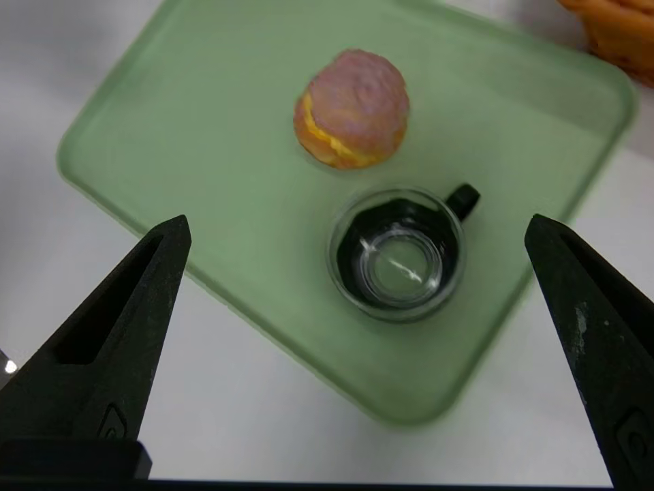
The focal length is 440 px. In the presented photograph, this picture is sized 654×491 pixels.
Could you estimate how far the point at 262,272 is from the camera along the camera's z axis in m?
0.315

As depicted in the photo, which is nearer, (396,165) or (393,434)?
(393,434)

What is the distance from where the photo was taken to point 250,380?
297 millimetres

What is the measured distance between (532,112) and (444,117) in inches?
2.27

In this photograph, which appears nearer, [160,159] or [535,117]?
[535,117]

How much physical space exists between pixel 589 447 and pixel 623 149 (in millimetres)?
182

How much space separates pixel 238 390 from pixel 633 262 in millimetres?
260

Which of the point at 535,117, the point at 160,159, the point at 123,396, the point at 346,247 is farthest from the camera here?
the point at 160,159

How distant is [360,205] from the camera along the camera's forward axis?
0.854ft

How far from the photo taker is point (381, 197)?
0.852 feet

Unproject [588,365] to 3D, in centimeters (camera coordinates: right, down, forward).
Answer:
(5.3, 2.4, 8.9)

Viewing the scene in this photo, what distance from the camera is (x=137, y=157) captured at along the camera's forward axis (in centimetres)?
36.9

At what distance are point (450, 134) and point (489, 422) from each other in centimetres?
18.8

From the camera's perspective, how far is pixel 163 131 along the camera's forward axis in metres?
0.370

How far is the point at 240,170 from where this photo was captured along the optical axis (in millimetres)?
342

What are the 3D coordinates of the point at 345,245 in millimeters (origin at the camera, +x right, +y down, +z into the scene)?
(11, 0, 262)

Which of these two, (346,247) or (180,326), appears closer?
(346,247)

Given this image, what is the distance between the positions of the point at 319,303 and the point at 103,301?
8.63 inches

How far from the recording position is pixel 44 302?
1.160 ft

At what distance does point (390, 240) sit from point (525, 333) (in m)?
0.099

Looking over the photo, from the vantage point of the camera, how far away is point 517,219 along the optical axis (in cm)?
28.5

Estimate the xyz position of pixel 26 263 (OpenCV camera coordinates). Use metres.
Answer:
(-0.255, 0.015, 0.368)

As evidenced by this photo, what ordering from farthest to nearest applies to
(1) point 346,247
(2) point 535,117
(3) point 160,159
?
(3) point 160,159
(2) point 535,117
(1) point 346,247
